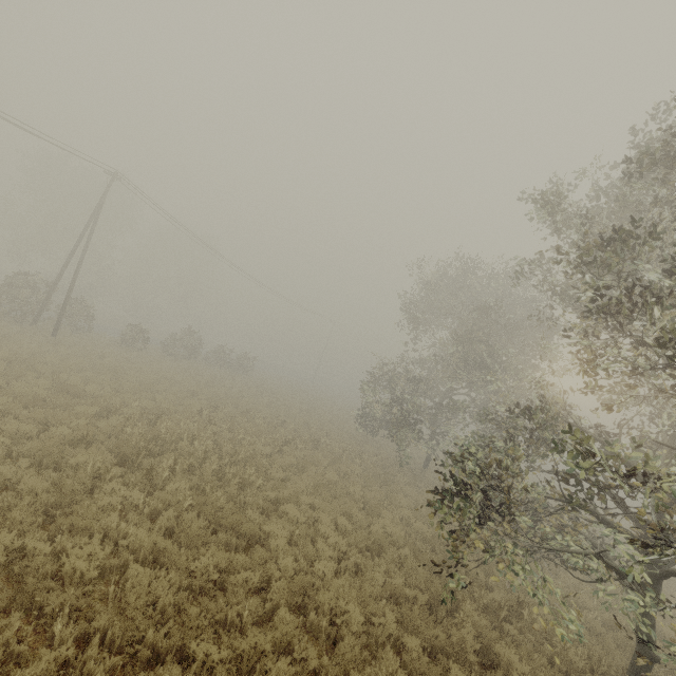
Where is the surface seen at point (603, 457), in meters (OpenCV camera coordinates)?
(3.69, 1.66, 4.69)

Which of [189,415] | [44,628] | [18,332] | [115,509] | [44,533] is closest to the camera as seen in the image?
[44,628]

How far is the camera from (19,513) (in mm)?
6391

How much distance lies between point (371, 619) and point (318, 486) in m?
6.63

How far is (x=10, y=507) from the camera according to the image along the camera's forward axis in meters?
6.36

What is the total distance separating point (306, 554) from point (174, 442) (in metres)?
5.89

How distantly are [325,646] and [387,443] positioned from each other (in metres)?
21.5

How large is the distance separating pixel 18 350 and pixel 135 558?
15244 millimetres

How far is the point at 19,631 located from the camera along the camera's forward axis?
4.70 m

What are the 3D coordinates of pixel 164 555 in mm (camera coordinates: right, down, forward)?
(-3392, 4237, 6598)

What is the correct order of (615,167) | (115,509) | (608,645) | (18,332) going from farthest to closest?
(18,332) > (615,167) > (608,645) > (115,509)

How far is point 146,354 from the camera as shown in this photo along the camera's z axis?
28.9m

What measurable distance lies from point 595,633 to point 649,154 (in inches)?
492

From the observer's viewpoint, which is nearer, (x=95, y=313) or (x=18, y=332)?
(x=18, y=332)

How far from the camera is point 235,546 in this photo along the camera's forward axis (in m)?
8.04

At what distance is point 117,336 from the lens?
109ft

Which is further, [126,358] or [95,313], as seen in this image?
[95,313]

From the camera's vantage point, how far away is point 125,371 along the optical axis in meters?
19.6

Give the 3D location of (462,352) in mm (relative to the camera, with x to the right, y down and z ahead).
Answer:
(6621, 761, 18031)

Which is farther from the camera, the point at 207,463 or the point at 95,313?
the point at 95,313

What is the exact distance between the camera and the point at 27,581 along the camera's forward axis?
195 inches
